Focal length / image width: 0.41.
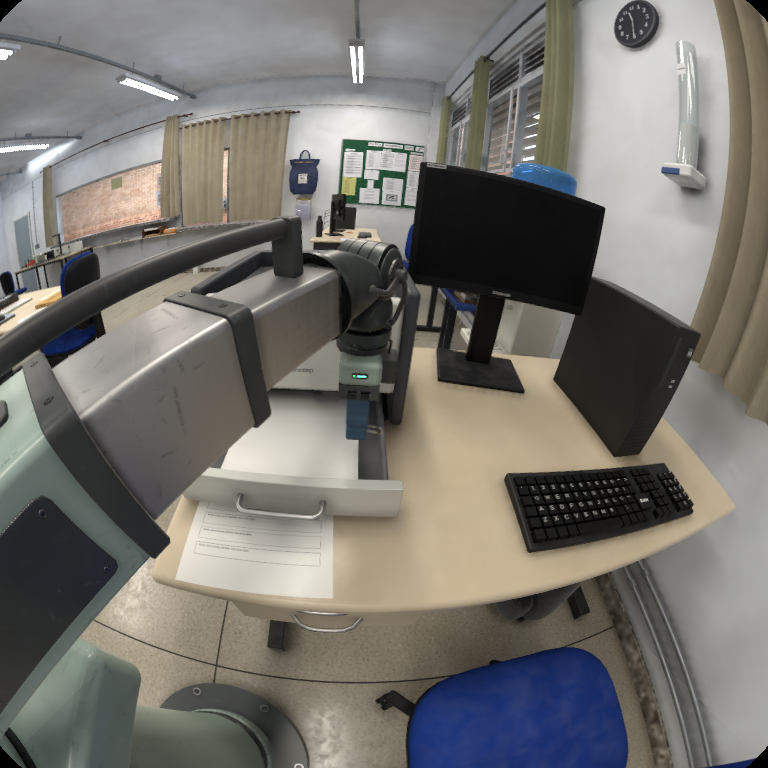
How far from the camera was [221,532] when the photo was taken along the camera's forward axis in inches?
14.63

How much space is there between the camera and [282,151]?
3.696m

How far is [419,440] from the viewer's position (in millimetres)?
584

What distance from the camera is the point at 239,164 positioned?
12.105 ft

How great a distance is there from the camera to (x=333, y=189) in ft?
13.643

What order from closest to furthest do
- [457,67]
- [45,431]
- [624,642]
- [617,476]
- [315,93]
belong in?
[45,431], [617,476], [624,642], [457,67], [315,93]

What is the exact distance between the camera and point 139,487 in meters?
0.114

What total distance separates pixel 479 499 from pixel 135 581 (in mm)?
1275

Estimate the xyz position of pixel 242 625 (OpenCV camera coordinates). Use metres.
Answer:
(-0.473, 0.807, 0.774)

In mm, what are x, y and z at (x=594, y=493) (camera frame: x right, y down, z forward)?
(370, 192, 451)

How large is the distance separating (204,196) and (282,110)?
1820 millimetres

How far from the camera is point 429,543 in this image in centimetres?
40.0

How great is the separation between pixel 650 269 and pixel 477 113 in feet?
7.565

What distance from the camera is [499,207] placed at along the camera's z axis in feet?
1.893

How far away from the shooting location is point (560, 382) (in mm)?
798

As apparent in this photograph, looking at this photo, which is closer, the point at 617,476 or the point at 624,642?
the point at 617,476

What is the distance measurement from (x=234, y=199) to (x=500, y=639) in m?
5.653

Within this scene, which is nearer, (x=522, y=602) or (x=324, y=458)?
(x=324, y=458)

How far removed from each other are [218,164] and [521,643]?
5996mm

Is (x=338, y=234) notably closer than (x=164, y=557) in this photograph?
No

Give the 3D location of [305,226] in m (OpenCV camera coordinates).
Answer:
(-1.223, -2.454, 4.443)

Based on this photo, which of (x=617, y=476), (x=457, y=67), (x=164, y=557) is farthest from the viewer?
(x=457, y=67)

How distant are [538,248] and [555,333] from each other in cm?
69.5
